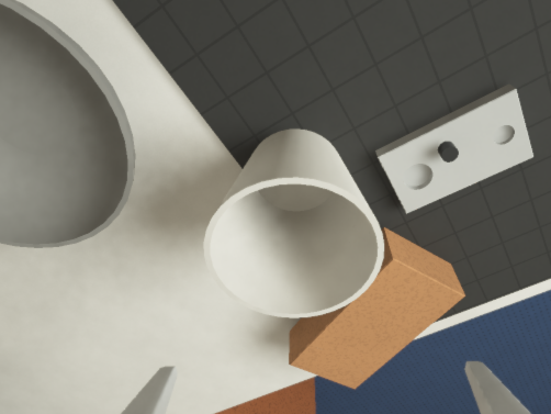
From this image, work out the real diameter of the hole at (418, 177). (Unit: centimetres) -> 1.9
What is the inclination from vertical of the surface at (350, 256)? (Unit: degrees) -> 9
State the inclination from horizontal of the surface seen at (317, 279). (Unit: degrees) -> 81
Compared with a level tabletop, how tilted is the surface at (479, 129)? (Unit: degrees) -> 0
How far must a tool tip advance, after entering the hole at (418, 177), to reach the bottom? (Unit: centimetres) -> 0.5
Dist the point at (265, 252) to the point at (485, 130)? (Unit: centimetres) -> 14.9
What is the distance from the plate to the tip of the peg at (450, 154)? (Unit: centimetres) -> 0.8
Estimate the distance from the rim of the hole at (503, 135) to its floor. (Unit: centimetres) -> 0.3
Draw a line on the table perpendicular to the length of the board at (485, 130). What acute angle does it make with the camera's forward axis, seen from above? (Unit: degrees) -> 32
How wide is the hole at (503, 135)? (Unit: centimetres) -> 1.2
